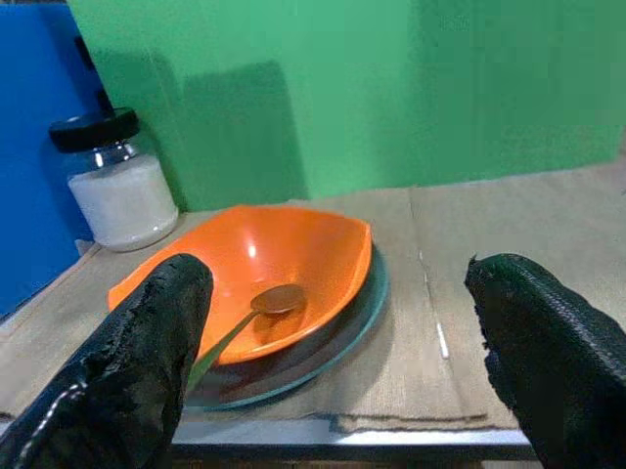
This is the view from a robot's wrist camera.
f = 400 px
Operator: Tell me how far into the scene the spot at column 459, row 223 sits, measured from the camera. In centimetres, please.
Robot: 41.3 centimetres
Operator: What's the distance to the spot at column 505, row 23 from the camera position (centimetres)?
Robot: 40.7 centimetres
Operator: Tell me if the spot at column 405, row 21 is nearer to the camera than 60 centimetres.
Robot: Yes
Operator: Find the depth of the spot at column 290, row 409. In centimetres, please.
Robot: 25.0 centimetres
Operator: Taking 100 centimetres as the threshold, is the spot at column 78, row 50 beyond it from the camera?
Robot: No
